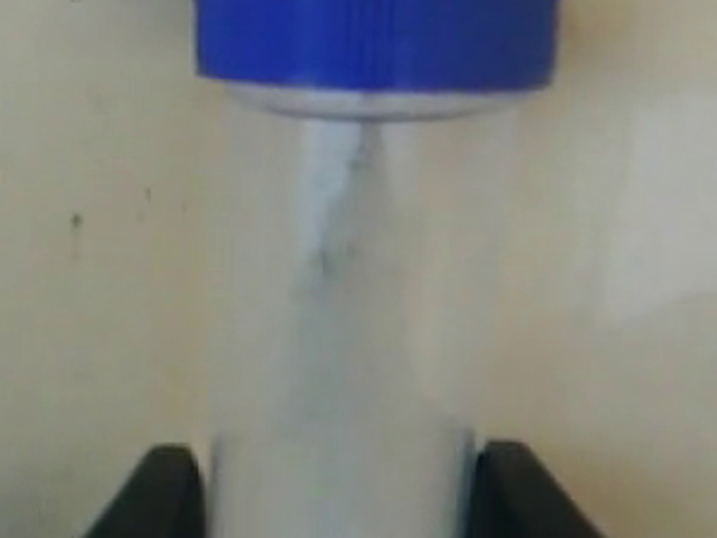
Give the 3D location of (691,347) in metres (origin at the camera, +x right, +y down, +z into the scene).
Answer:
(0.034, 0.008, 0.121)

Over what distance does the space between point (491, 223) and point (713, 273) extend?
0.074 feet

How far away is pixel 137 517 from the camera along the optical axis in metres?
0.100

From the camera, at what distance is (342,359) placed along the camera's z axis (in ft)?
0.408

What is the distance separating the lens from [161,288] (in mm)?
132

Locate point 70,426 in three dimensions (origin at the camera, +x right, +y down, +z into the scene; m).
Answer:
(-0.033, 0.018, 0.134)

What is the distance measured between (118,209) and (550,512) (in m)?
0.058

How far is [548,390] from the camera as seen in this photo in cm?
12.5

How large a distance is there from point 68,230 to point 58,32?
0.022 meters

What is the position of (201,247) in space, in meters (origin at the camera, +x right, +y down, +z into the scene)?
(-0.018, -0.002, 0.131)

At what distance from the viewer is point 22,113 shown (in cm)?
12.3

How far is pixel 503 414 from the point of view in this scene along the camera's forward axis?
0.128 metres

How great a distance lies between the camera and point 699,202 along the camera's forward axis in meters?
0.118

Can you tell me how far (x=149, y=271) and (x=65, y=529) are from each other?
32 millimetres

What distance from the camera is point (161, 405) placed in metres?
0.136

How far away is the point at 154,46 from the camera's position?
121mm

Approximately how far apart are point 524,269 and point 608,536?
3.0 cm

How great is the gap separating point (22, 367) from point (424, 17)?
6.3cm
